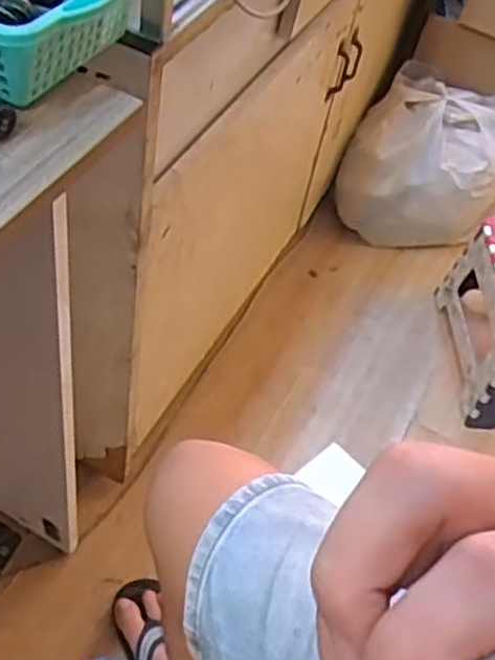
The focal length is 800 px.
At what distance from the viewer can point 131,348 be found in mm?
914

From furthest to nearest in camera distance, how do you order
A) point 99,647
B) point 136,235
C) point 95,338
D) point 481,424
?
point 481,424, point 99,647, point 95,338, point 136,235

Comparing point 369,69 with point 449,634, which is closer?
point 449,634

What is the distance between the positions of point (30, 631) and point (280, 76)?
0.792 meters

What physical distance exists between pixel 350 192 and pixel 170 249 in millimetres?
717

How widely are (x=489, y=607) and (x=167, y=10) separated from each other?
0.559m

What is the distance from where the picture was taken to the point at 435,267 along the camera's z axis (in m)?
1.589

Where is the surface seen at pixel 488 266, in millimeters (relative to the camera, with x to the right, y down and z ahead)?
(383, -104, 1318)

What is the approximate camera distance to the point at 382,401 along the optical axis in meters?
1.357

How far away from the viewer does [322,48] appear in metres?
1.108

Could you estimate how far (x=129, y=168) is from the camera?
0.719 m

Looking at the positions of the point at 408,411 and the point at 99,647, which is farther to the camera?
the point at 408,411

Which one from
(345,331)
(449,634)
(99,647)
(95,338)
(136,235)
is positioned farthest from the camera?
(345,331)

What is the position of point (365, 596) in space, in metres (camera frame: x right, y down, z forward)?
(0.028, 0.063, 0.196)

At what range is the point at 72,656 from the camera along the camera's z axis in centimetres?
101.0

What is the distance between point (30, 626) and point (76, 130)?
0.744 meters

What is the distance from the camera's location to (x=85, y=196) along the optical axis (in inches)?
29.43

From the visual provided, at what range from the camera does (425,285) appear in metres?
1.608

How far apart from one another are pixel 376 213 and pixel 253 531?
3.551 ft

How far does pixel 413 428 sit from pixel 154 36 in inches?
33.93

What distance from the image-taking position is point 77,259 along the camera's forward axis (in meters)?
0.823

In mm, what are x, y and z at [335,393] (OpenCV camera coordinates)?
(143, 104, 1348)

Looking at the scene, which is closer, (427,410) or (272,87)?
(272,87)
